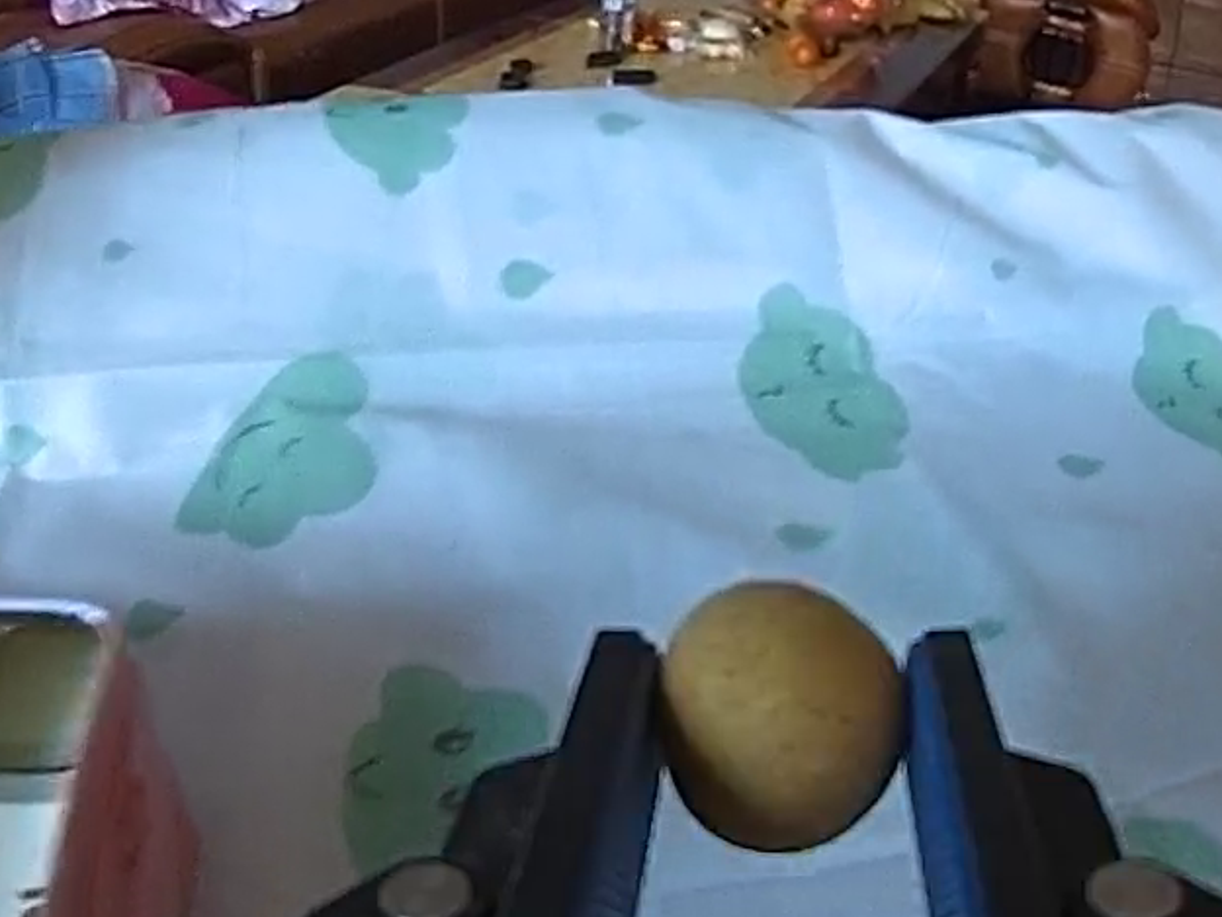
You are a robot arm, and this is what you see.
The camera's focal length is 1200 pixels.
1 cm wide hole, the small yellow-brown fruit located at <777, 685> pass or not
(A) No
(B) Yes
A
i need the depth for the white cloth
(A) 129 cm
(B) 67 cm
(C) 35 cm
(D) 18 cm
C
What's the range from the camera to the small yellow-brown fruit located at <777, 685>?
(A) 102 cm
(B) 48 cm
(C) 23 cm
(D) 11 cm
D
